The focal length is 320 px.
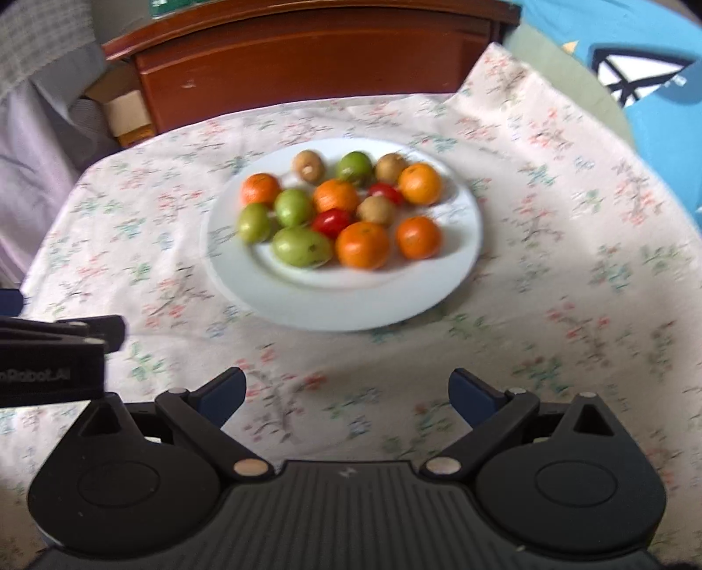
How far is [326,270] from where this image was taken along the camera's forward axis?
209 millimetres

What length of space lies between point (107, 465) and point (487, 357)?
0.601 ft

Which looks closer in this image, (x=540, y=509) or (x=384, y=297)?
(x=540, y=509)

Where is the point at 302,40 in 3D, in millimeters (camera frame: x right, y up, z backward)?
(-49, 281, -278)

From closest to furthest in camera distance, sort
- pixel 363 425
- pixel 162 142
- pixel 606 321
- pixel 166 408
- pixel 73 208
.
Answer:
pixel 166 408 < pixel 363 425 < pixel 606 321 < pixel 73 208 < pixel 162 142

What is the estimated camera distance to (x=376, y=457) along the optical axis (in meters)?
0.148

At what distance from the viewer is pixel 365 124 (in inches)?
12.47

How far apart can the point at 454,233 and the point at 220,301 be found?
0.544 ft

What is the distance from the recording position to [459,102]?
0.343m

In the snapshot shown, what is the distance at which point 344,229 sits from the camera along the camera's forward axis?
0.668 ft

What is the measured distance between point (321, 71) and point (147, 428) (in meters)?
0.384

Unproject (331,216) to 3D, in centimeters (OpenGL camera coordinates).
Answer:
(-1.0, 5.0, -20.6)

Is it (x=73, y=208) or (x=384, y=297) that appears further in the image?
(x=73, y=208)

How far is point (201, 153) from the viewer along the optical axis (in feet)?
1.043

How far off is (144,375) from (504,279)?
0.806ft

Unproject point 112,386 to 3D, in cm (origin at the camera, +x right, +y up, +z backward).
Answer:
(-15.5, -6.1, -16.9)

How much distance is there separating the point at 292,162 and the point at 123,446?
24.5 centimetres

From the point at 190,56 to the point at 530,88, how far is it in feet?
1.252

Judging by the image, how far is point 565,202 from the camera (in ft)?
0.810

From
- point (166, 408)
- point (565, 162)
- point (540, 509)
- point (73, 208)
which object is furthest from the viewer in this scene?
point (73, 208)

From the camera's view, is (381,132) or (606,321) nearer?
(606,321)

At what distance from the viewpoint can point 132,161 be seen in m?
0.330

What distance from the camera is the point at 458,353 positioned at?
178 millimetres
